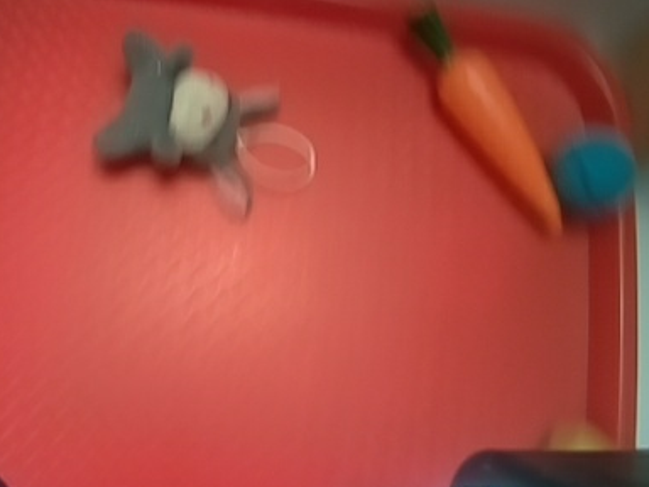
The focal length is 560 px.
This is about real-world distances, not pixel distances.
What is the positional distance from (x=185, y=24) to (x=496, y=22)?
0.568 ft

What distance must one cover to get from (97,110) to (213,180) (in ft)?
0.22

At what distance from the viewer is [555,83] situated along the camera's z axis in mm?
344

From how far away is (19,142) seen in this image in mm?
255

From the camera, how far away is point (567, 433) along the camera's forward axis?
301 millimetres

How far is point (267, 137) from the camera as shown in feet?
0.95

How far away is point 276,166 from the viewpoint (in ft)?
0.94

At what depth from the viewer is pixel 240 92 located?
293 millimetres

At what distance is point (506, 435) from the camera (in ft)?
0.95

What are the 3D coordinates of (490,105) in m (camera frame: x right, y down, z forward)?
(0.086, -0.072, 0.314)

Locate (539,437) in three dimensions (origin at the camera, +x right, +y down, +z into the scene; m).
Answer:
(0.112, 0.099, 0.296)

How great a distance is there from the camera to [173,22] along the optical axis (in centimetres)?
29.4

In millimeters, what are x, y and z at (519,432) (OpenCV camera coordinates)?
(100, 96, 293)

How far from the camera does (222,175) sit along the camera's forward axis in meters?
0.28
